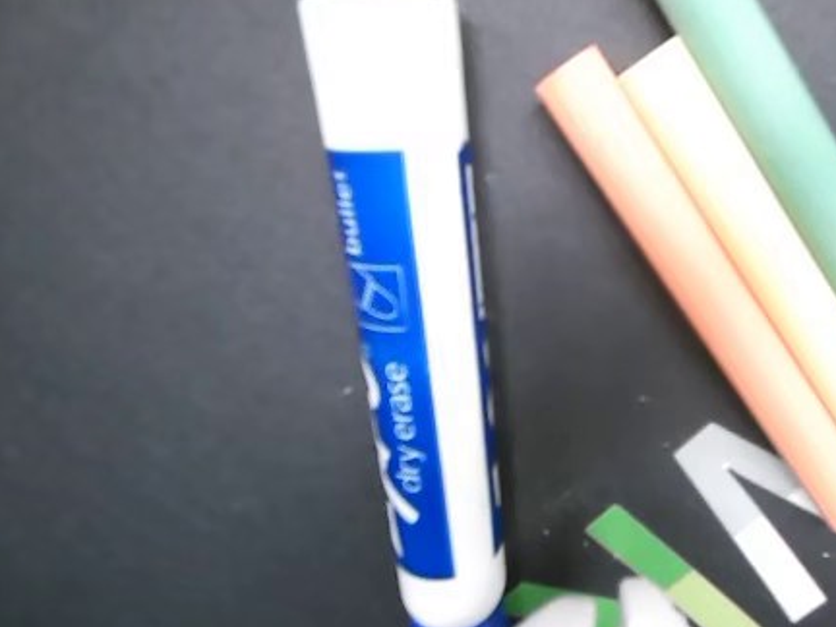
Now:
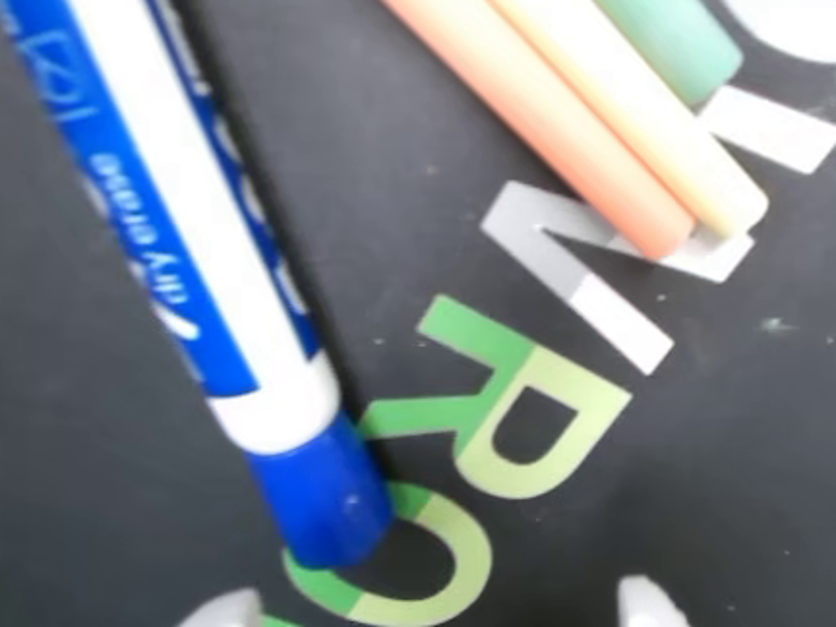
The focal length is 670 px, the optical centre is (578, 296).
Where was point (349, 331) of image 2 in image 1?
[523, 518]
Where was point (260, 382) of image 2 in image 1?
[456, 571]
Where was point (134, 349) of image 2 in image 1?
[329, 489]
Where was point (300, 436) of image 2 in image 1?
[468, 622]
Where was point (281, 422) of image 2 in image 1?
[458, 607]
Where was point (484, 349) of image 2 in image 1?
[641, 562]
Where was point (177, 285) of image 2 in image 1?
[415, 477]
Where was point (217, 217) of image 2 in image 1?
[466, 425]
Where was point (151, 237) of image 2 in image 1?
[410, 435]
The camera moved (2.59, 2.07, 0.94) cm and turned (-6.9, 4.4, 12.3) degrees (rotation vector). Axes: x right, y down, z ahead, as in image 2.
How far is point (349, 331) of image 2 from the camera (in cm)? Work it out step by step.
Same point in image 1: (523, 518)
Lens distortion: small
Corrected for the turn = (523, 518) rotated by (6.9, -4.4, -12.3) degrees = (513, 445)
Parallax in x = 513 - 349 = 164 px
Pixels from centre = 513 - 578 = -65 px
Depth = (focal length * move right - pixels from centre * move ahead) / parallax = (670 * 2.59 - (-65) * 0.94) / 164 = (1735.3 - (-61.1)) / 164 = 1796.4 / 164 = 11.0 cm
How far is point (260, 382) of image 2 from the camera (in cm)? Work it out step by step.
Same point in image 1: (456, 571)
Lens distortion: small
Corrected for the turn = (456, 571) rotated by (6.9, -4.4, -12.3) degrees = (460, 508)
Parallax in x = 460 - 260 = 200 px
Pixels from centre = 460 - 578 = -118 px
Depth = (focal length * move right - pixels from centre * move ahead) / parallax = (670 * 2.59 - (-118) * 0.94) / 200 = (1735.3 - (-110.92)) / 200 = 1846.22 / 200 = 9.2 cm
